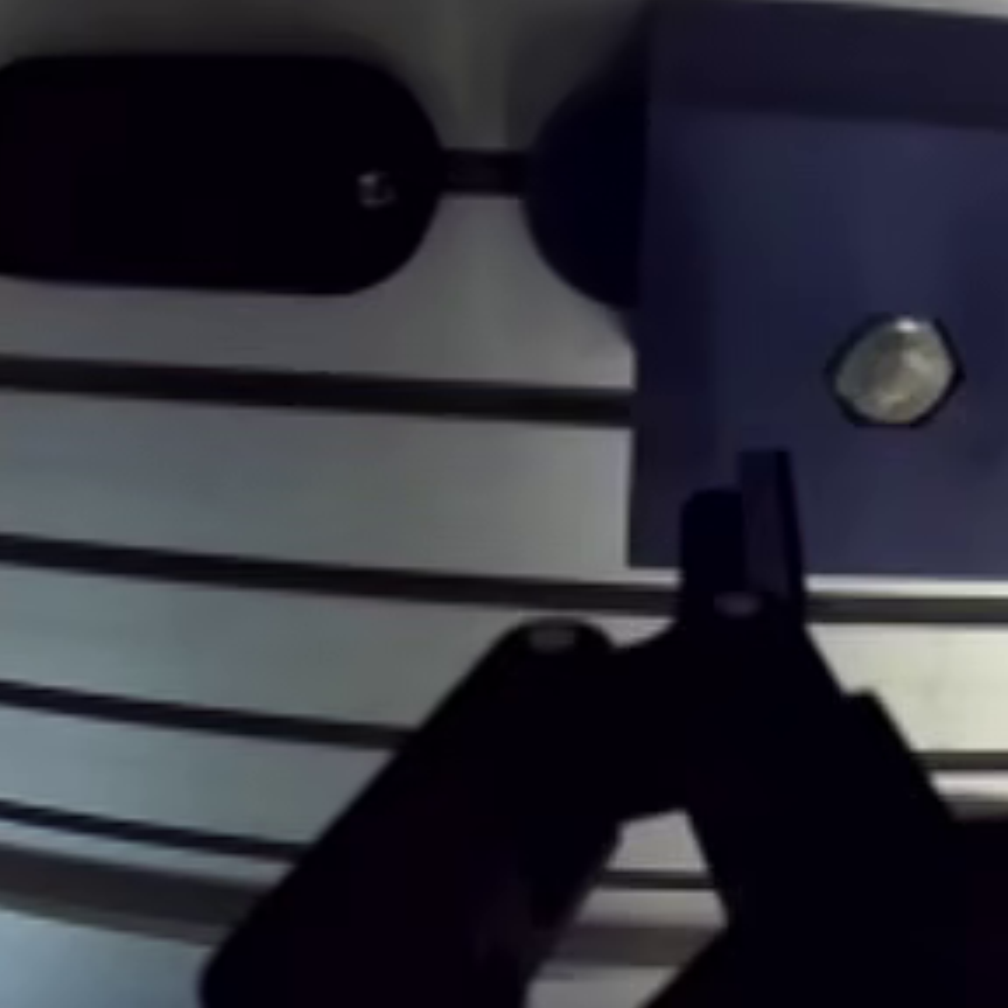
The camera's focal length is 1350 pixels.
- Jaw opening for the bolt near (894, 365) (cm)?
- 1.8 centimeters.
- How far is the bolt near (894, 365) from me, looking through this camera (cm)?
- 19.1 centimeters.
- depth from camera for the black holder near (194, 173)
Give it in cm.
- 23.7 centimeters.
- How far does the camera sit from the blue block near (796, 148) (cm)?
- 17.6 centimeters.
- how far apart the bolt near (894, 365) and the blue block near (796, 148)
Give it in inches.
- 1.4 inches.
